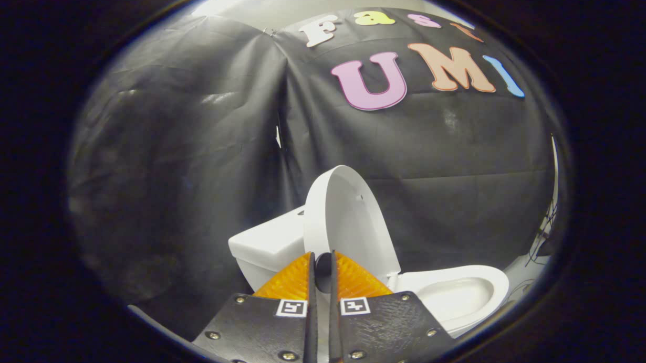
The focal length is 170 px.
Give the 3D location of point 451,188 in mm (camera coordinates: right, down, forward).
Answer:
(496, 25, 529)

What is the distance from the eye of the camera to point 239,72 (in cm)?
57.1

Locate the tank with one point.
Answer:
[269,244]

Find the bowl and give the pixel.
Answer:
(459,297)

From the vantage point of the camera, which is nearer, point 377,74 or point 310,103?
point 377,74

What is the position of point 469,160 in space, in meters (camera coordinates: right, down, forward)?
(0.558, -0.100, 0.478)

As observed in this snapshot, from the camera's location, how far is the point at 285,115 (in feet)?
2.322

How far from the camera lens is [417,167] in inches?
23.47

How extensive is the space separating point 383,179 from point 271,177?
0.438 m

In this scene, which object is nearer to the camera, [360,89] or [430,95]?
[430,95]

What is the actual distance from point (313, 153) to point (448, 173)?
0.561 meters

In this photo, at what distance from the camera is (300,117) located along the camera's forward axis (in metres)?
0.721

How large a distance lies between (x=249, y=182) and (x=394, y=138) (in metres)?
0.576

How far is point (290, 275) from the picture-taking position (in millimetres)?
97

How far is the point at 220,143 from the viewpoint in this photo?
1.674 feet

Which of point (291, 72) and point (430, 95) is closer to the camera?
point (430, 95)

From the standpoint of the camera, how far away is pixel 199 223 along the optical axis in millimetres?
416

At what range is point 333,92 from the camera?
724 millimetres

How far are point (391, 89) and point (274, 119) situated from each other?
1.696 feet
